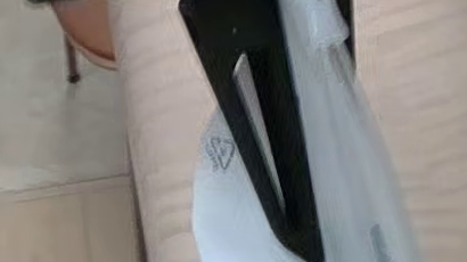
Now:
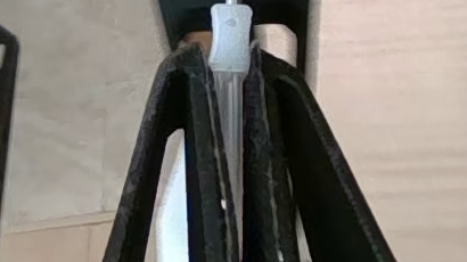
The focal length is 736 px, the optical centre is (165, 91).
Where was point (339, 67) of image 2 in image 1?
hidden
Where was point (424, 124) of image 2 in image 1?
hidden
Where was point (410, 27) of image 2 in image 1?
hidden
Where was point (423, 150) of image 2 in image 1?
hidden
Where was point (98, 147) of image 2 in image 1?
out of view
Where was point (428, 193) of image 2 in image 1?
hidden
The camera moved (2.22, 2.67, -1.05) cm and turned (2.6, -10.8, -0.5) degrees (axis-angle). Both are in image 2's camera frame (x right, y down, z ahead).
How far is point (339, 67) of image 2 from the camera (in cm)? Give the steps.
Same point in image 1: hidden, so can't triangulate
Depth: about 36.4 cm
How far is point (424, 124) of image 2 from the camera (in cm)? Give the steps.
Same point in image 1: hidden, so can't triangulate
Depth: about 33.3 cm
